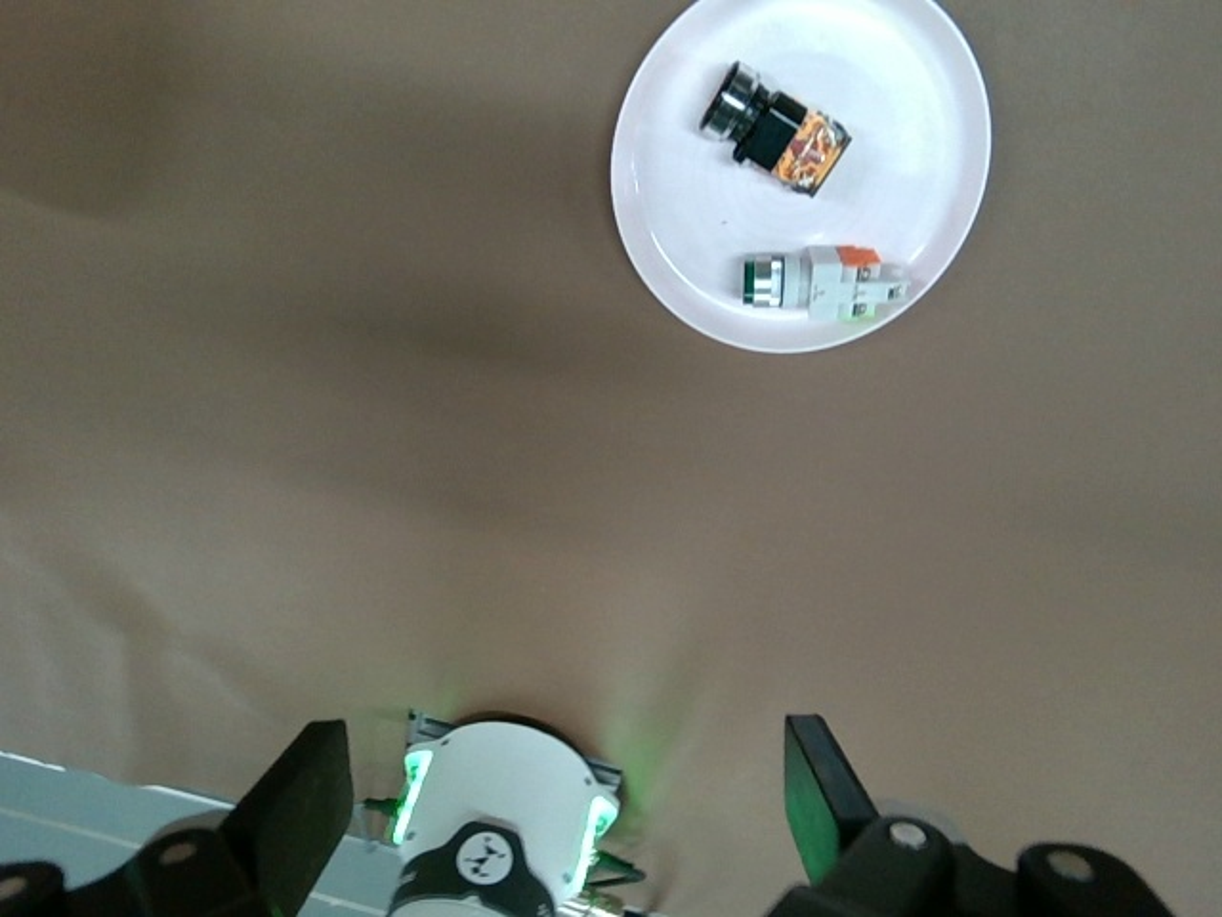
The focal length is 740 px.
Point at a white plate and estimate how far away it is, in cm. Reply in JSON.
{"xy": [927, 106], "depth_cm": 35.3}
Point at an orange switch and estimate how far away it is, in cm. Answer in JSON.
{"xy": [781, 130], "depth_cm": 34.8}
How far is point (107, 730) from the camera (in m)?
0.698
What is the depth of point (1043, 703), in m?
0.528
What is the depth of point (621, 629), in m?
0.547
